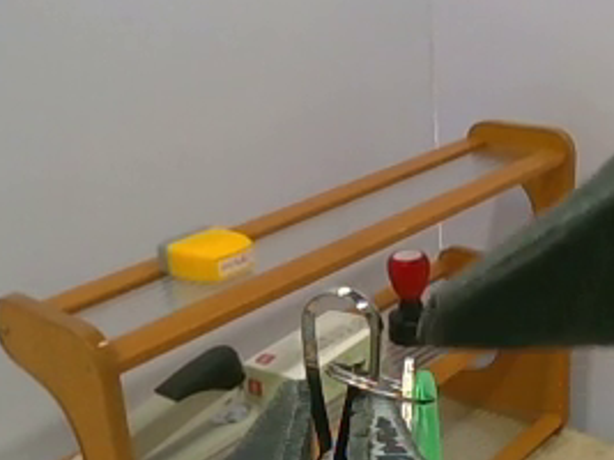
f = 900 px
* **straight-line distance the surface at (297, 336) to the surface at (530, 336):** 52.8 cm
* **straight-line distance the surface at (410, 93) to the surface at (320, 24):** 14.8 cm
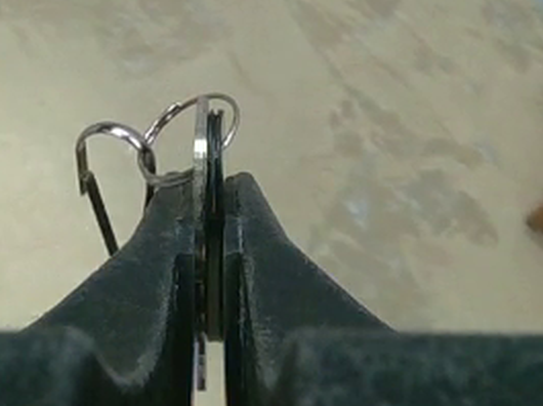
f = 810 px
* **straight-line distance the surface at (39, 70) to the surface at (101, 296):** 40.9 cm
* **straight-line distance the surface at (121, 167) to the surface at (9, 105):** 7.5 cm
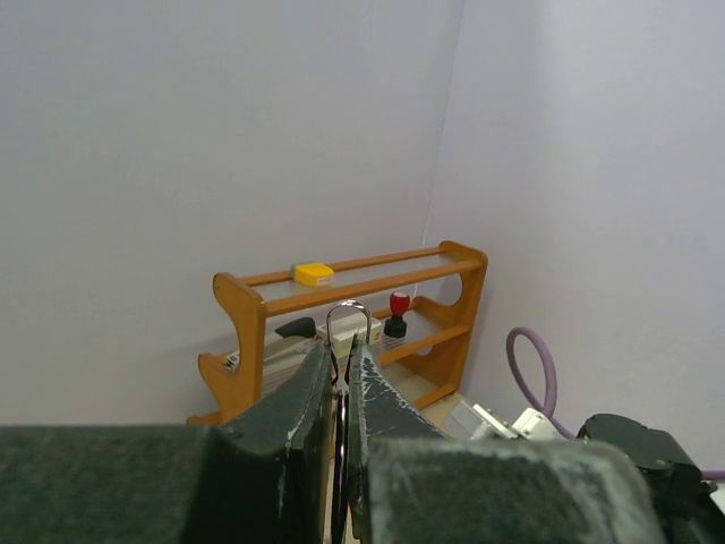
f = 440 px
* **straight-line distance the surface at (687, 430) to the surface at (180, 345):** 79.0 cm
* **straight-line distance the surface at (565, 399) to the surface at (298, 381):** 82.8 cm
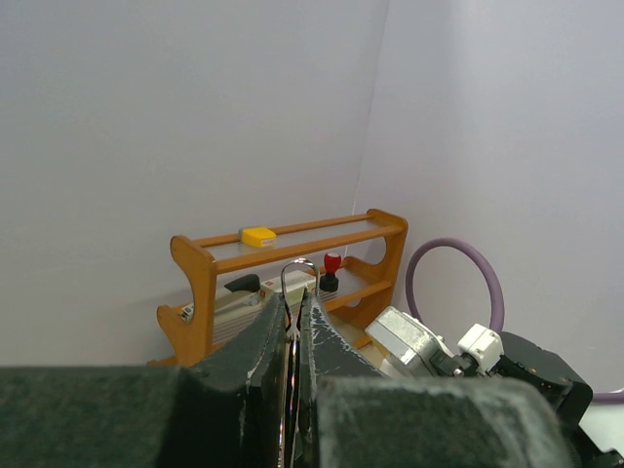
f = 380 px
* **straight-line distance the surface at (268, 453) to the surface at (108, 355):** 68.7 cm
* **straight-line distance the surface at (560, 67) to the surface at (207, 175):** 64.3 cm
